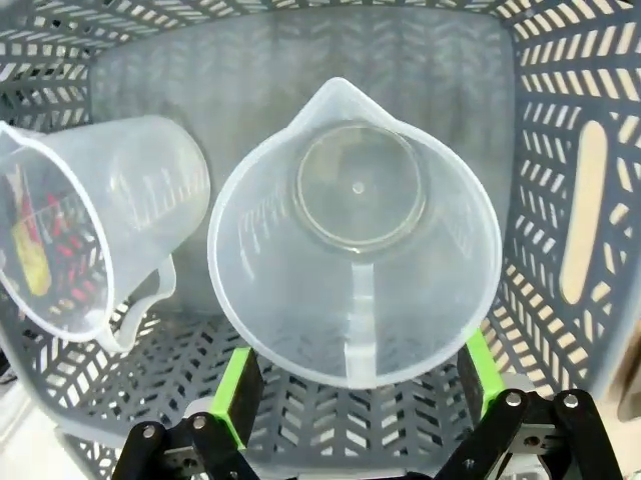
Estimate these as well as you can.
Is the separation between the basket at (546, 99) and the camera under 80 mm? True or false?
false

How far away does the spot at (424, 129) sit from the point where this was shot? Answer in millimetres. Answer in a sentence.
In this image, the depth of the spot at (424, 129) is roughly 199 mm.

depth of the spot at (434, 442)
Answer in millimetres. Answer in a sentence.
By my estimate, the spot at (434, 442) is 153 mm from the camera.

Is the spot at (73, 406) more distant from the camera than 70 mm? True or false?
true

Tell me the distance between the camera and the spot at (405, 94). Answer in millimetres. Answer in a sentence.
The z-distance from the camera to the spot at (405, 94) is 193 mm.

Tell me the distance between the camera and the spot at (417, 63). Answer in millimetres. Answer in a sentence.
From where the picture was taken, the spot at (417, 63) is about 185 mm away.

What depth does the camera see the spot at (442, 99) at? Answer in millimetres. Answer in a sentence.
The spot at (442, 99) lies at roughly 191 mm from the camera.

